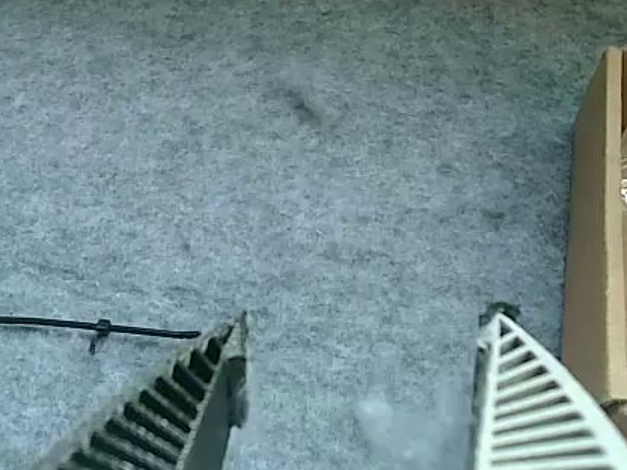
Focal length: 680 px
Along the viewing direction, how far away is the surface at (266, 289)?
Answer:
9.7 inches
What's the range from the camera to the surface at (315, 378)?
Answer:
9.0 inches
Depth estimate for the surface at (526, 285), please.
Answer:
10.0 inches
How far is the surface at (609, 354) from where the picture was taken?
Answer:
7.7 inches
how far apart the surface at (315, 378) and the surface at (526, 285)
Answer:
3.4 inches
